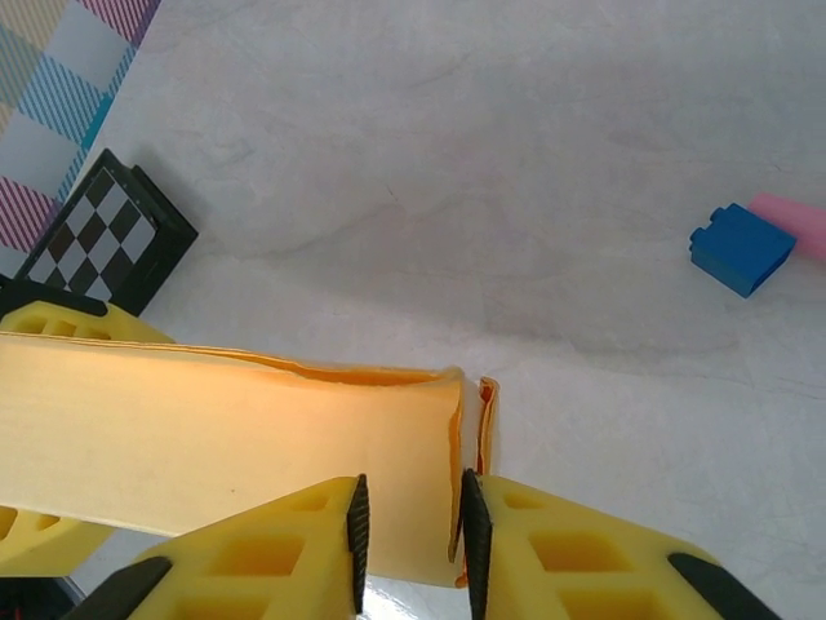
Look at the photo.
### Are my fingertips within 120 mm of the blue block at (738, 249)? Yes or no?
no

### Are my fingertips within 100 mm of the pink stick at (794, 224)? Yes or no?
no

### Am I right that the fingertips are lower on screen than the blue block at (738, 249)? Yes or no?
yes

